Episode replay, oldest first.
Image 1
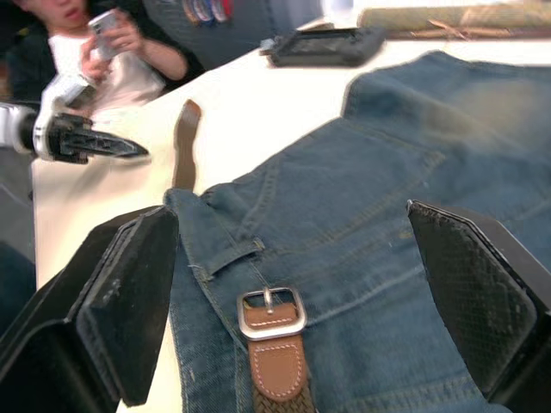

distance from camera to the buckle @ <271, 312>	215 mm
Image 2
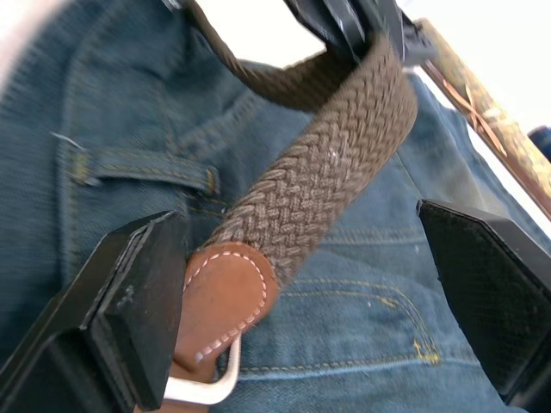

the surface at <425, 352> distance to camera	162 mm
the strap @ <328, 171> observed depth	106 mm
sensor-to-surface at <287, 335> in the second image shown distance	129 mm
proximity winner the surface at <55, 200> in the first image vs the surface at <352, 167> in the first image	the surface at <352, 167> in the first image
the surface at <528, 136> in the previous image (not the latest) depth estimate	284 mm
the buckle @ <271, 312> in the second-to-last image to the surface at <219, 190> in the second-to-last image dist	175 mm
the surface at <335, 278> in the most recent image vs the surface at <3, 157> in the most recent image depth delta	54 mm
